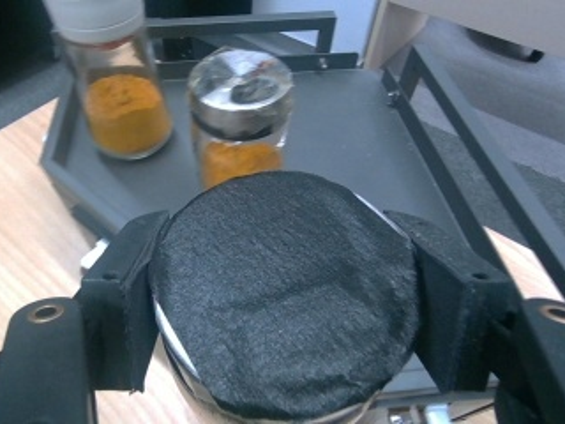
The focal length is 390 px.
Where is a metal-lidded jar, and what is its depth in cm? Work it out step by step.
Location: (241, 83)
Endpoints: (192, 119), (290, 111)
Size in pixels = sqrt((290 - 192)**2 + (119 - 111)**2) = 98 px
Physical size ~ 5.1 cm
Distance from the camera = focal length * physical size / size in pixels = 390 * 5.1 / 98 = 20.3 cm
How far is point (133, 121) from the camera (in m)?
0.27
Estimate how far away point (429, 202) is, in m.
0.30
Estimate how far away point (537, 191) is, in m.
1.36
